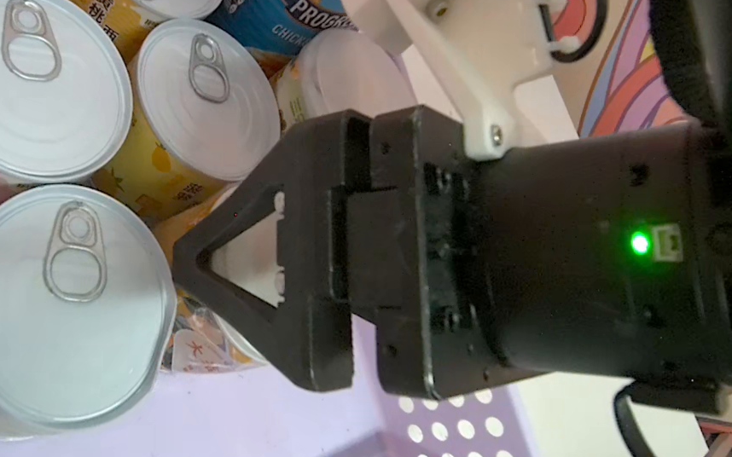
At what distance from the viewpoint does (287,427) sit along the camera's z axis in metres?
0.295

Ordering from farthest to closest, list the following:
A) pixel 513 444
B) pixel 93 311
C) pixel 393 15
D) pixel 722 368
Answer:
pixel 513 444 > pixel 393 15 > pixel 93 311 > pixel 722 368

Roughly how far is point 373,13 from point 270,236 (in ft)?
0.265

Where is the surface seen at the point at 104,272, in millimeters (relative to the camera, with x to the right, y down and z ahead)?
(-88, 14, 179)

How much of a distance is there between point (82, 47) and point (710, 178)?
193mm

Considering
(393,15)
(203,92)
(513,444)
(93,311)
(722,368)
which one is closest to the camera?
(722,368)

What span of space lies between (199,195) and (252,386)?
0.340 feet

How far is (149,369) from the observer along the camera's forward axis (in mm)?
182

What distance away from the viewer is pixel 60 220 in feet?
0.563

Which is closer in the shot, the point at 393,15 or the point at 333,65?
the point at 393,15

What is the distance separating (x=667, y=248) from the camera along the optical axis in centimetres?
14.7

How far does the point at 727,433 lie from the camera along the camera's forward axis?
74.9cm

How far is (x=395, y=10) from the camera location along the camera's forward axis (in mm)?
194

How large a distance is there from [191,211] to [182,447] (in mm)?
100

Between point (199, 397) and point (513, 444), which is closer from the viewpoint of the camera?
point (199, 397)

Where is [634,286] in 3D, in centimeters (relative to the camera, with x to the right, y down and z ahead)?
(5.7, 1.1, 15.0)

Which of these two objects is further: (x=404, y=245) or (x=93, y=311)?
(x=93, y=311)

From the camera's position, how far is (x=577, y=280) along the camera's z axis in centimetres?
15.5

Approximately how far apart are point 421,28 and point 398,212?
68mm

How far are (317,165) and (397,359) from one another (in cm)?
5.1

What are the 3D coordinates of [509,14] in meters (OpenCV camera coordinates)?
(0.042, -0.063, 0.193)

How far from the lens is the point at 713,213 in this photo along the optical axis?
14.4cm

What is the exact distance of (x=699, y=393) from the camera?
149 mm
